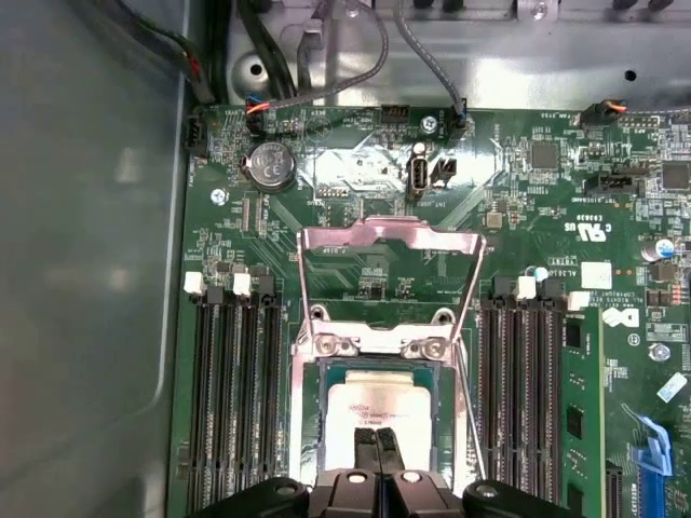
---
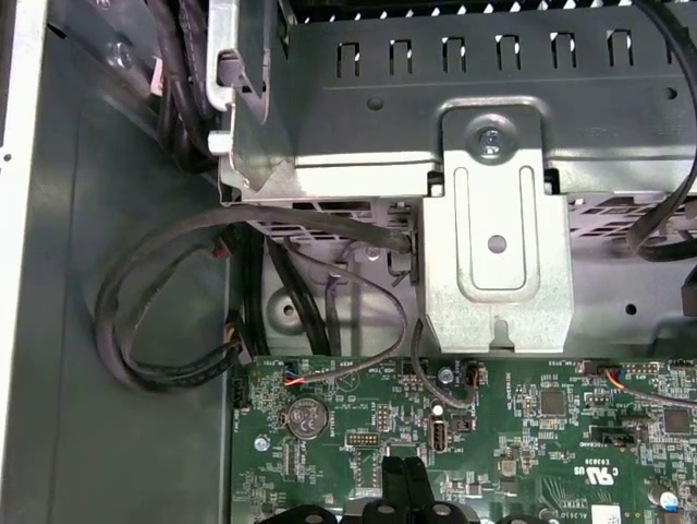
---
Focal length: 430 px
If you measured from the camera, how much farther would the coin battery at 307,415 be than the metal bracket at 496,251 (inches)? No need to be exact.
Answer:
3 inches
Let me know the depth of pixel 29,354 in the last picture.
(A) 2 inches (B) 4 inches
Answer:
(B)
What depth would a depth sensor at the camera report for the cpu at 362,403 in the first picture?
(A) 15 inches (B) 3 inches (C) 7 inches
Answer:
(C)
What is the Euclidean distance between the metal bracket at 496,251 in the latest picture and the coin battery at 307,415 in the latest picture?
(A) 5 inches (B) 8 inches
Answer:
(A)
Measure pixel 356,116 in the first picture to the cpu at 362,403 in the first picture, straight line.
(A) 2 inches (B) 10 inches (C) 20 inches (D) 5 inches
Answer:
(D)
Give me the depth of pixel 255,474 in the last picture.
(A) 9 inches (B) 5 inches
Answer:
(A)
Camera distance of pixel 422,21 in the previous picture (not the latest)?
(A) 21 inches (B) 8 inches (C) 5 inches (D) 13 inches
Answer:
(B)
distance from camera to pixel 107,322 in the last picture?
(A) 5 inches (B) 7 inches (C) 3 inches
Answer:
(A)
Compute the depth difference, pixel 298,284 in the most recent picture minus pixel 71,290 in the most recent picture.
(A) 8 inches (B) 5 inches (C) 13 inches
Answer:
(B)
